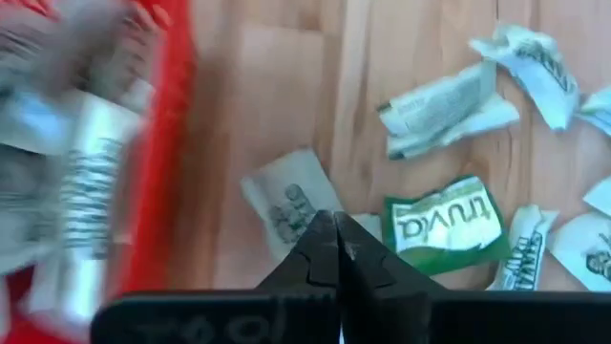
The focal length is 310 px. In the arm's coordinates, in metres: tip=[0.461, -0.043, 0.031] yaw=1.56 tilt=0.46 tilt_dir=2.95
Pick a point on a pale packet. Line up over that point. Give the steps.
Pale packet: at (285, 200)
Going straight down, the gripper lands at: (326, 225)
Error right in the picture ≈ -0.017 m
Error up in the picture ≈ 0.012 m
Picture right, in the arm's axes = (cos(yaw), sin(yaw)) = (cos(1.56), sin(1.56)) = (0.011, 1.000)
Picture up, in the arm's axes = (-sin(yaw), cos(yaw)) = (-1.000, 0.011)
Move = error right * picture right + error up * picture up = -0.017 * (0.011, 1.000) + 0.012 * (-1.000, 0.011) = (-0.012, -0.017) m
Target = tip + move = (0.461, -0.043) + (-0.012, -0.017) = (0.449, -0.060) m
Length of the move = sqrt((-0.012)^2 + (-0.017)^2) = 0.021 m
Already lined up (within 0.02 m)? 0.021 >= 0.02, so no
